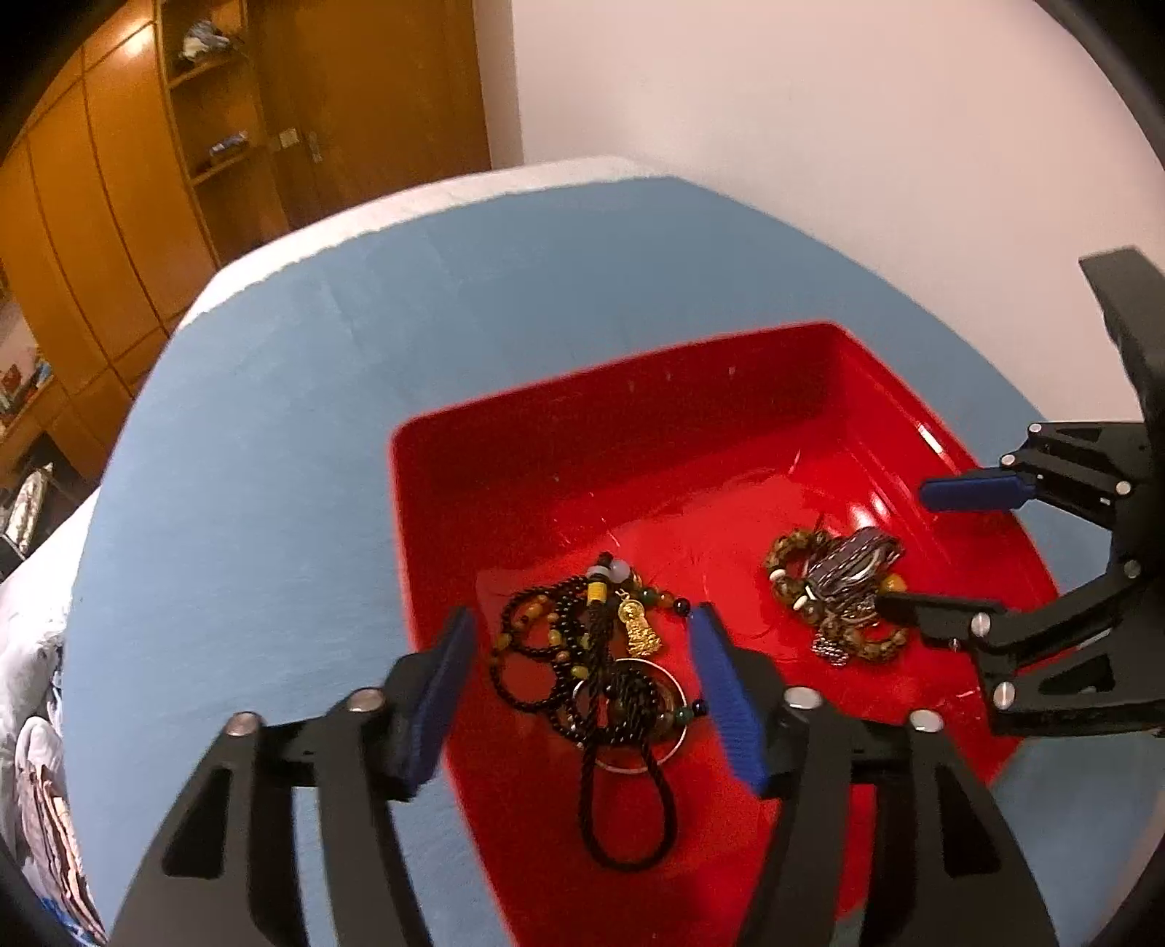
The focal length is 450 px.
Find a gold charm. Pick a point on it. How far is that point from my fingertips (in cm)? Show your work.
Where the fingertips would meet: pixel (580, 610), depth ≈ 13.1 cm
Gold charm: pixel (645, 642), depth ≈ 18.1 cm
Ahead = object depth - fingertip depth = 18.1 - 13.1 = 5.0 cm
Right of the fingertips ≈ 2.7 cm
Down from the fingertips ≈ 2.8 cm
Total distance = sqrt(ahead^2 + right^2 + down^2) = sqrt(5.0^2 + 2.7^2 + 2.8^2) = 6.3 cm
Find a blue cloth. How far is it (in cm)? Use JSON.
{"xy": [237, 580], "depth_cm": 20.6}
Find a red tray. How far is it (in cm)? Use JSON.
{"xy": [677, 458], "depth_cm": 24.7}
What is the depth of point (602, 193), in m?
0.608
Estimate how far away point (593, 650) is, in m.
0.172
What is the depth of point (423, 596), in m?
0.144
